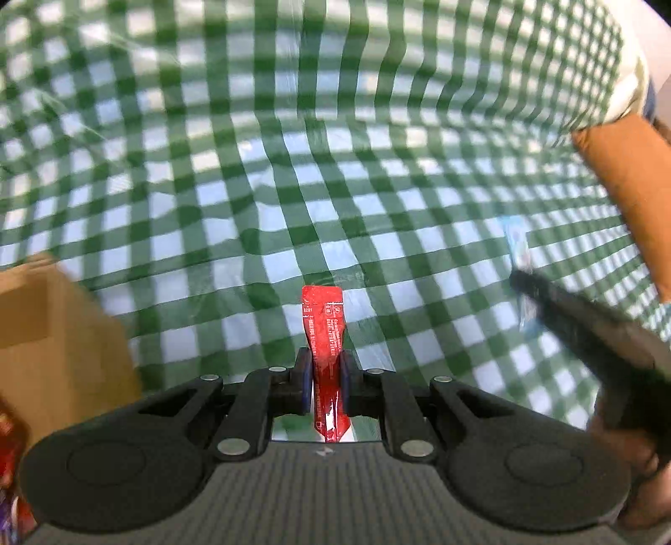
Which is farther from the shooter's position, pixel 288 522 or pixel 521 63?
pixel 521 63

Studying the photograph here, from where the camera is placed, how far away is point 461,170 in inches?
16.41

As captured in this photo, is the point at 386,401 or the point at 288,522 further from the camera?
the point at 386,401

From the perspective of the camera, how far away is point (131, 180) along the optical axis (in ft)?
1.029

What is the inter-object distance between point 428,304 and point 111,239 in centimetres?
34.6

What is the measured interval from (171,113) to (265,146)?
0.456 feet

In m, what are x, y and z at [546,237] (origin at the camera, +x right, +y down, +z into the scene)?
(0.340, -0.068, 0.396)

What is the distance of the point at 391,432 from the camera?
6.6 cm

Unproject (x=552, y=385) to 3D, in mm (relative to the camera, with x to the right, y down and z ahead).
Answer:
(270, 123, 288)

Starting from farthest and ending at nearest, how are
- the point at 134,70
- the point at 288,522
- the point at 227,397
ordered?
the point at 134,70, the point at 227,397, the point at 288,522

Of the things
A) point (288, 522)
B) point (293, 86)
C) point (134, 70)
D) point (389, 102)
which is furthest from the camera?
point (389, 102)

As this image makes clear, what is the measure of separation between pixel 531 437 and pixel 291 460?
2.16 inches

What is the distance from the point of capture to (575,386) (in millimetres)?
291

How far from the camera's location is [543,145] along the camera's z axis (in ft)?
1.665

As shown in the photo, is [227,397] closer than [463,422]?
No

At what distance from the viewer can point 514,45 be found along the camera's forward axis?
1.184 feet

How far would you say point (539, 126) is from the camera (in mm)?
517

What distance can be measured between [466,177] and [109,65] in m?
0.512

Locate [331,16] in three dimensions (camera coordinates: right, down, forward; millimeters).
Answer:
(6, -331, 286)

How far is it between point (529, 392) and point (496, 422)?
29.6 cm

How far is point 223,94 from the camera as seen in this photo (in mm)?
336

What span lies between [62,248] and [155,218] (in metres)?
0.128

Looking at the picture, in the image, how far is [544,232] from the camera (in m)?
0.401
